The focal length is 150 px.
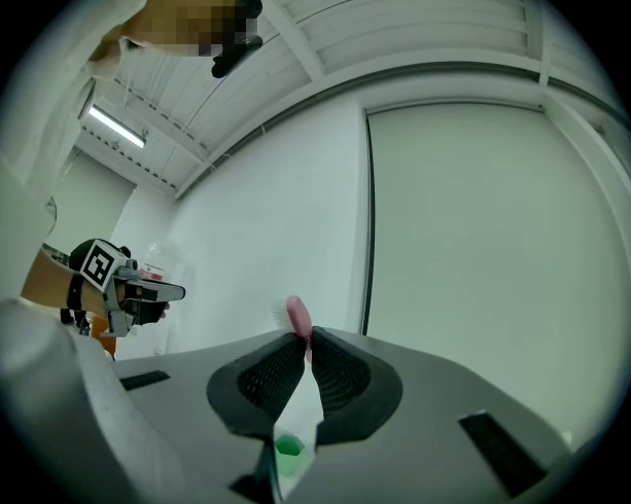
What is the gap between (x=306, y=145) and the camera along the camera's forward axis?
807mm

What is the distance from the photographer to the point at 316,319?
0.400m

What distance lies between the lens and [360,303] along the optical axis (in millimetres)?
471

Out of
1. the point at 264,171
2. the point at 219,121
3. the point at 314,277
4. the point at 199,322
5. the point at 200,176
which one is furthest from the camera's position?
the point at 200,176

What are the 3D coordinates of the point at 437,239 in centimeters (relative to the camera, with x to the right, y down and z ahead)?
(43.9, -4.7, 47.6)

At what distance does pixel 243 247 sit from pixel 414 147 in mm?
1027

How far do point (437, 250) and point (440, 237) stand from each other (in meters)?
0.054

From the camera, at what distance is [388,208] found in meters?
0.606

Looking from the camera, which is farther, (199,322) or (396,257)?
(199,322)

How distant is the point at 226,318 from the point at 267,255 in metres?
0.334

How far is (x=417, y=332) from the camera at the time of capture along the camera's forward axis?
0.403m

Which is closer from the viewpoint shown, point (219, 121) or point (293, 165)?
point (293, 165)

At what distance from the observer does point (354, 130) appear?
2.147 ft

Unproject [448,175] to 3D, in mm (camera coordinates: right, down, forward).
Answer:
(590, -341, 531)

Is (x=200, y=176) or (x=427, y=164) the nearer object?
(x=427, y=164)

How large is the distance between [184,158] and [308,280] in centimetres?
308.1

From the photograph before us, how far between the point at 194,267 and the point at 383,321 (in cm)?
122.5

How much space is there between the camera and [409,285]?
468mm

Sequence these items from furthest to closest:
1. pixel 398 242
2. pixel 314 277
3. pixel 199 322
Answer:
pixel 199 322 > pixel 398 242 > pixel 314 277

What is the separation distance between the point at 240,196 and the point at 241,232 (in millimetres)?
359

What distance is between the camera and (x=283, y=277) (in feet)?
1.673

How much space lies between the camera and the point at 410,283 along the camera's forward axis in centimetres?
46.9

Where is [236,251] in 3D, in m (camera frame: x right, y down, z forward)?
(-0.396, -0.003, 0.724)
